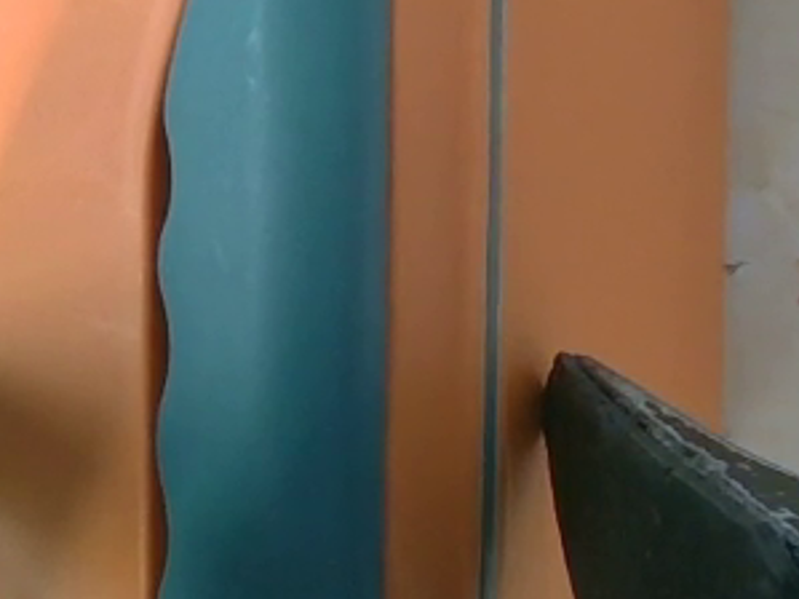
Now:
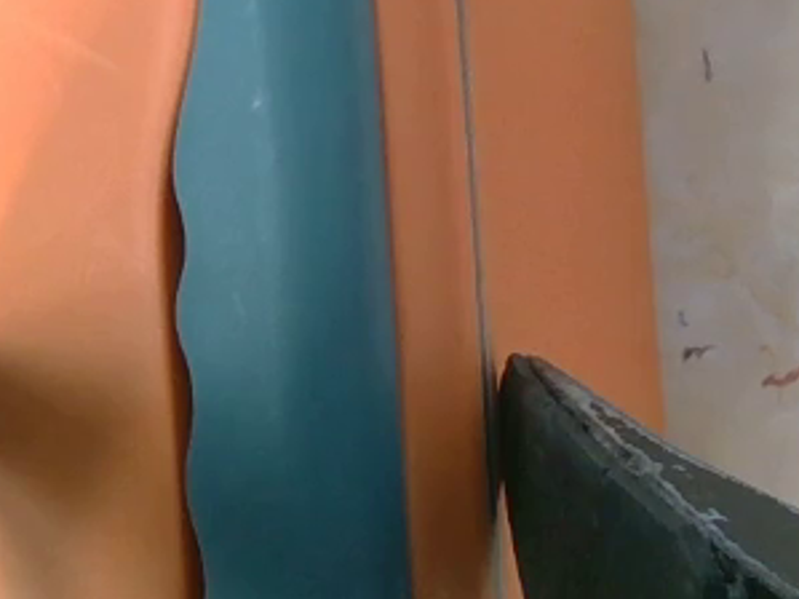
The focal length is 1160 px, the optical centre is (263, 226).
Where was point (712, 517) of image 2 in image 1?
on the gripper
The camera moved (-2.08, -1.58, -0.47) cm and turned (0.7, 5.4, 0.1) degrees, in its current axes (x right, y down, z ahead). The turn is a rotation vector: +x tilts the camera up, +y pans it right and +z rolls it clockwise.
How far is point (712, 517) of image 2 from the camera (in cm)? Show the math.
Same point in image 1: it moves with the camera, so can't triangulate
Depth ≈ 9.3 cm
